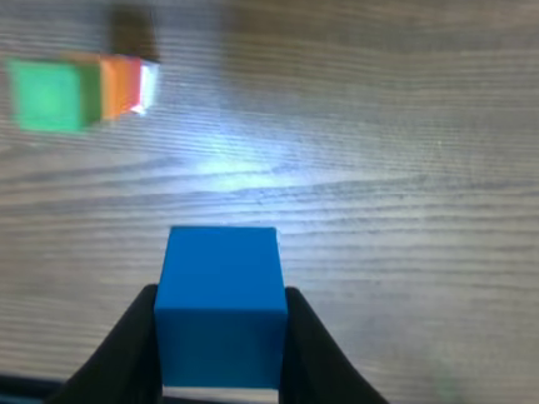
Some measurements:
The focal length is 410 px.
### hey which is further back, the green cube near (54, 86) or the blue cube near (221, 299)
The green cube

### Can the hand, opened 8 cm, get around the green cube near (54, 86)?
Yes

